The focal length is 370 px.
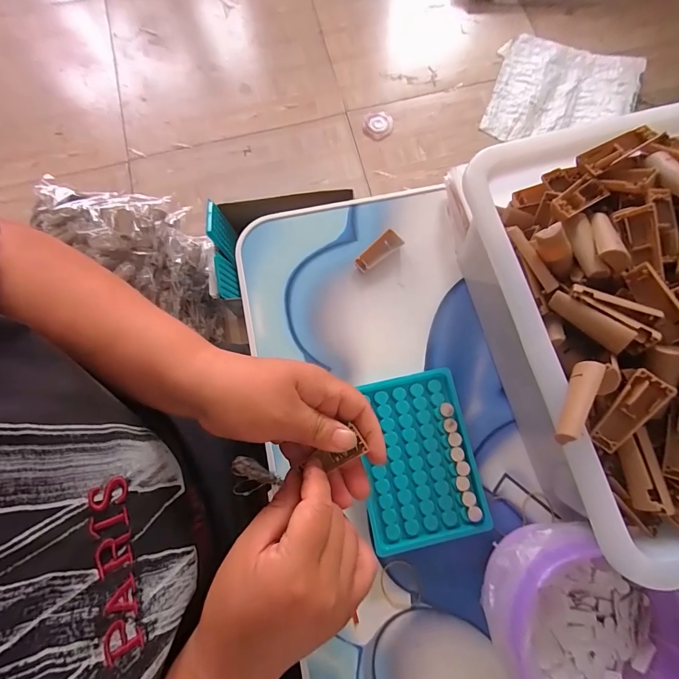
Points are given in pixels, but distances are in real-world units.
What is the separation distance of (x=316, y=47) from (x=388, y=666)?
1.44m

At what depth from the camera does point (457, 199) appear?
35.9 cm

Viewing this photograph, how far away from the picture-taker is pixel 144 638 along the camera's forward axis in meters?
0.20

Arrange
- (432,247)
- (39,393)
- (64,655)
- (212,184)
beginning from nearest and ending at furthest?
(64,655) < (39,393) < (432,247) < (212,184)

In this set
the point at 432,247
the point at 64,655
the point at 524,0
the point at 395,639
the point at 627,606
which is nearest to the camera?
the point at 64,655

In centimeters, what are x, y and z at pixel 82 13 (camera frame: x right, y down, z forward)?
(-79.2, -100.9, 115.6)

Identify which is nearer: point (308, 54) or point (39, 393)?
point (39, 393)

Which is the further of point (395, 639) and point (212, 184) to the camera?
point (212, 184)

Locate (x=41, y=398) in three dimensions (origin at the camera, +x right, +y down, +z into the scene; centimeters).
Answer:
(-15.6, 3.1, 19.8)

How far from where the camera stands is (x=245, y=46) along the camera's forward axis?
1144 millimetres

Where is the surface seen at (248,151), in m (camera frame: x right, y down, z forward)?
(-0.245, -0.513, 1.010)

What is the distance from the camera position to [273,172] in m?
1.02

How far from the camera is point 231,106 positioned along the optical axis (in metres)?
1.01

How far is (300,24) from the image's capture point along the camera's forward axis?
118.7 centimetres

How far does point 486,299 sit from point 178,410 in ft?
0.90

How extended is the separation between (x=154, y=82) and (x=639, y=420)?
1373 mm

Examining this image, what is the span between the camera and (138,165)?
992 millimetres

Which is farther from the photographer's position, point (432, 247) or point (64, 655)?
point (432, 247)

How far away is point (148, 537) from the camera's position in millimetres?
224

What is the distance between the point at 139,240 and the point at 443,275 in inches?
21.21

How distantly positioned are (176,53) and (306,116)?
43.6 centimetres

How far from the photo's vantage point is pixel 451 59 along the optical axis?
40.80 inches

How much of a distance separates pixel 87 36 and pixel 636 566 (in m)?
1.69
